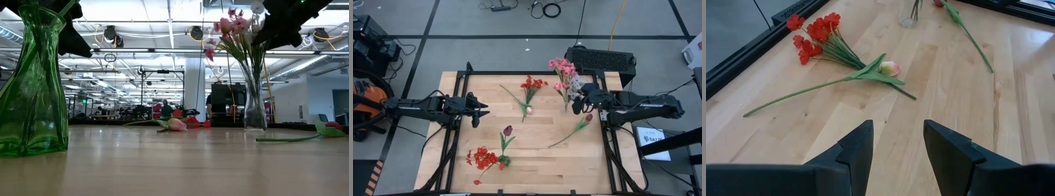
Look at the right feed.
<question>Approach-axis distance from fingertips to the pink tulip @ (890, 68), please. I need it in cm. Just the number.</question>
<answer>25</answer>
